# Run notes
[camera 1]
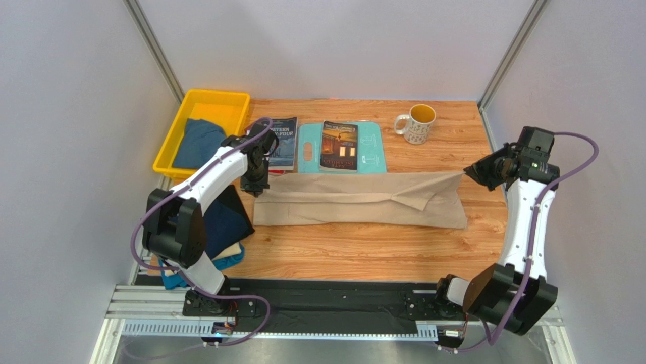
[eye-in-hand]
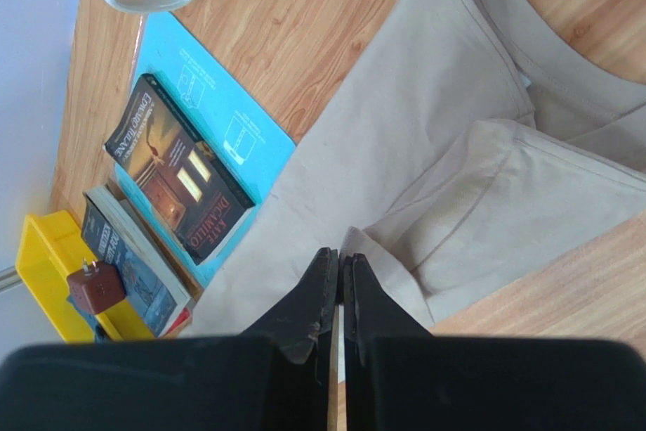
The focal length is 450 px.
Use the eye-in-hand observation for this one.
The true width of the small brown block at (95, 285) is 7.9 centimeters.
